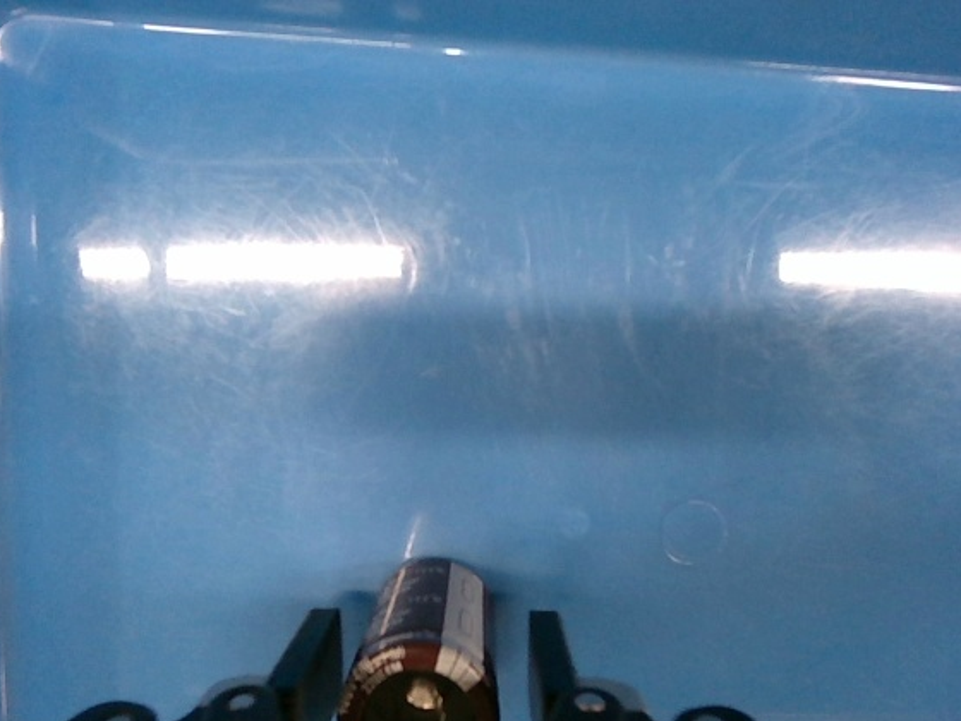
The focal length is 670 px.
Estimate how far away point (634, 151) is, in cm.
15.1
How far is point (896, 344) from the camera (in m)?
0.16
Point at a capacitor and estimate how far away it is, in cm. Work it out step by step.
Location: (417, 663)
Edges: (349, 675), (495, 675)
Size in pixels = 495 - 349 = 146 px
Real size ≈ 2.8 cm
Distance = focal length * real size / size in pixels = 670 * 2.8 / 146 = 12.8 cm
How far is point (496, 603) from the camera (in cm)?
16.7
